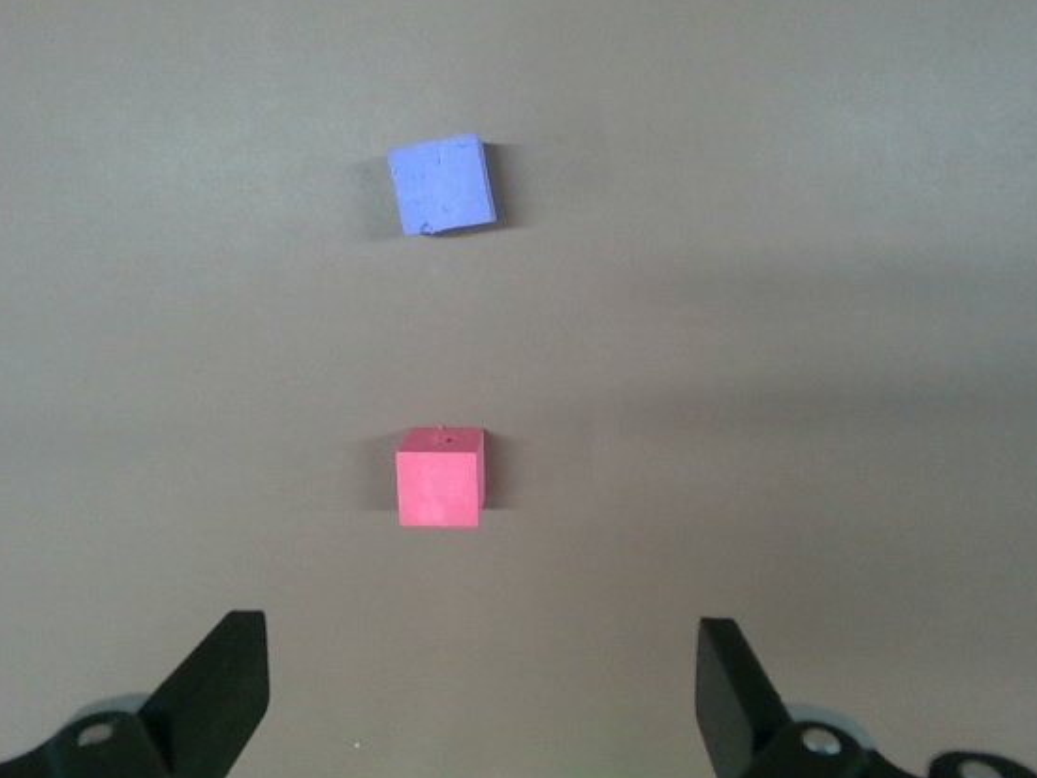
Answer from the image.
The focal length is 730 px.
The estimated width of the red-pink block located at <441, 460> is 6.3 cm.
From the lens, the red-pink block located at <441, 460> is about 53.8 cm away.
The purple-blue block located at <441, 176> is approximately 6.2 cm in width.
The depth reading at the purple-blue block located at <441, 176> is 49.0 cm.
